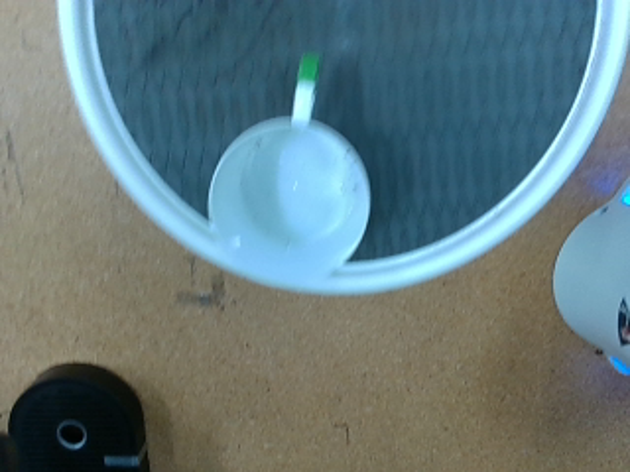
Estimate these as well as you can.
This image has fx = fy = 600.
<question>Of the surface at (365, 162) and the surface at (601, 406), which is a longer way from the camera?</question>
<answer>The surface at (601, 406).</answer>
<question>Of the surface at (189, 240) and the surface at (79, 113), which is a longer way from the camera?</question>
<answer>The surface at (79, 113).</answer>
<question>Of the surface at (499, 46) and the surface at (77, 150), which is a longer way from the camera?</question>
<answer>The surface at (77, 150).</answer>
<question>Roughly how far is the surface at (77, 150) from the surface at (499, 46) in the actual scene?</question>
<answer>36.5 centimeters.</answer>
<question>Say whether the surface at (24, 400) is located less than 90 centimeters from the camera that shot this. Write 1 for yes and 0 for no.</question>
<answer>1</answer>
